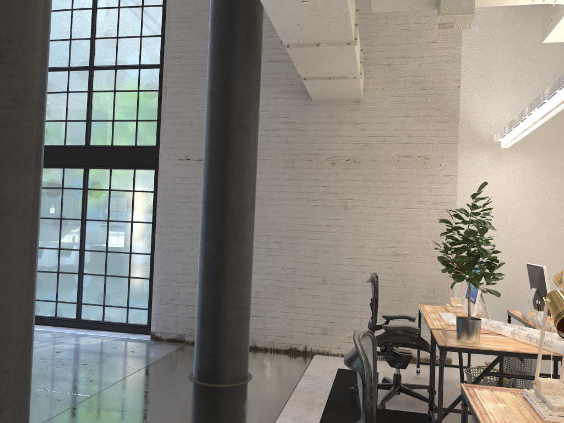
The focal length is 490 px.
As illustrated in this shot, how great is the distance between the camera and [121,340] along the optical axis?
6.06 metres

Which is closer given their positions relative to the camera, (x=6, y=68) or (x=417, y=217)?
(x=6, y=68)

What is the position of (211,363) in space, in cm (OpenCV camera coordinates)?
(-65, 133, 450)

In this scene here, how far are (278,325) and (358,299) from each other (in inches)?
39.2

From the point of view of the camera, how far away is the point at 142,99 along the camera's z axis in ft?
21.8

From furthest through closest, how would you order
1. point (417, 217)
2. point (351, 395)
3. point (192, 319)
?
point (192, 319) > point (417, 217) > point (351, 395)

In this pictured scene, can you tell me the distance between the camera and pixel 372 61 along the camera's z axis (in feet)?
18.8

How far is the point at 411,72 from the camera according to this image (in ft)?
18.4

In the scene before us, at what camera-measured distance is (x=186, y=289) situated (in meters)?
6.09

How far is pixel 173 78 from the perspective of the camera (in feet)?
20.4

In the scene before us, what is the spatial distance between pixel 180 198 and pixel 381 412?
11.7 ft

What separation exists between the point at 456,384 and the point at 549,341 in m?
1.93

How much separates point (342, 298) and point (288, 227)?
3.42 ft

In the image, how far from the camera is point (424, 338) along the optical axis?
5486 mm

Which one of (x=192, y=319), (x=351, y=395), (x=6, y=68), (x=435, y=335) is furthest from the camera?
(x=192, y=319)

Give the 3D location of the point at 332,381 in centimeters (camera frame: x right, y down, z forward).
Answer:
(49, 157, 473)

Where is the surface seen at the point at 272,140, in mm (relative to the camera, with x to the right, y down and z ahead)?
(-117, -958, 5930)

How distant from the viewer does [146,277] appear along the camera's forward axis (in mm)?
6553

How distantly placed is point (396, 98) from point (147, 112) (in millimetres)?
3301

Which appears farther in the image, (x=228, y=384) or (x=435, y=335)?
(x=228, y=384)

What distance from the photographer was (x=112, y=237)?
6.68m

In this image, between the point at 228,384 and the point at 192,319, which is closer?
the point at 228,384

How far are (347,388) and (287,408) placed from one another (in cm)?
82
